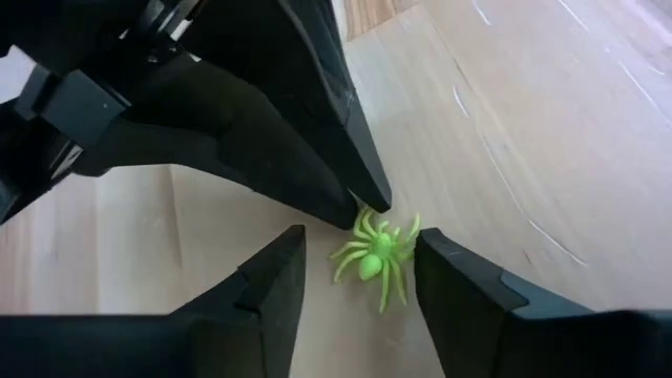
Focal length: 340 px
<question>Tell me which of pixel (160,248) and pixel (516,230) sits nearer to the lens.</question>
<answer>pixel (516,230)</answer>
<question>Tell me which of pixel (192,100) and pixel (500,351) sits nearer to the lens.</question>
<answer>pixel (500,351)</answer>
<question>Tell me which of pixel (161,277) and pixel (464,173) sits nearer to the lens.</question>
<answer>pixel (464,173)</answer>
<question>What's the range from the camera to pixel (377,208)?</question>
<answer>107 mm</answer>
